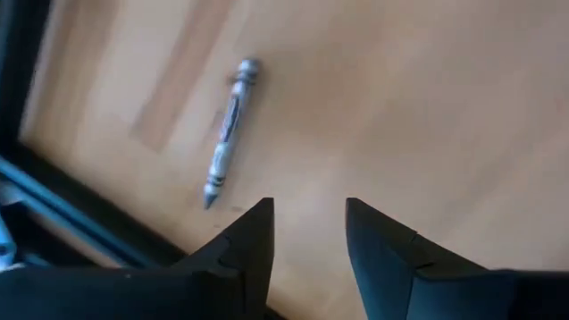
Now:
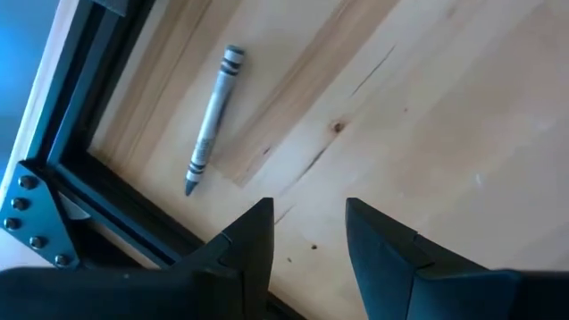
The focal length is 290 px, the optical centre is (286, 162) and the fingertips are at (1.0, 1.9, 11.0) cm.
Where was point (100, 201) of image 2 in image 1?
[33, 185]
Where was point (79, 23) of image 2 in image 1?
out of view
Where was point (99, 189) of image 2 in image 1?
[32, 174]
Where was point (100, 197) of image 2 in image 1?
[33, 182]
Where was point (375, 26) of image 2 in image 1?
out of view
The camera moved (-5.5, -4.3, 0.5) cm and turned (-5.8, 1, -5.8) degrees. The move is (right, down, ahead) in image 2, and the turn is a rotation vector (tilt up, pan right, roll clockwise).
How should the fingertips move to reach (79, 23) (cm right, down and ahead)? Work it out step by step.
In image 1: out of view, so can't triangulate
Depth: about 13.4 cm
Right of the camera: about -9.7 cm
Down from the camera: about -6.5 cm
From the fingertips = (right, down, depth) - fingertips = (-9.7, -6.5, 13.4) - (1.0, 1.9, 11.0) = (-10.7, -8.4, 2.4) cm
Between the fingers? no
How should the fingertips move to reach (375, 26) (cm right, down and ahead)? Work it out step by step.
In image 1: out of view, so can't triangulate
Depth: about 12.8 cm
Right of the camera = (x - centre x) * depth / focal length = (375 - 286) * 12.8 / 290 = 3.9 cm
Down from the camera = (y - centre y) * depth / focal length = (26 - 162) * 12.8 / 290 = -6.0 cm
From the fingertips = (right, down, depth) - fingertips = (3.9, -6.0, 12.8) - (1.0, 1.9, 11.0) = (2.9, -7.9, 1.8) cm
Between the fingers? no
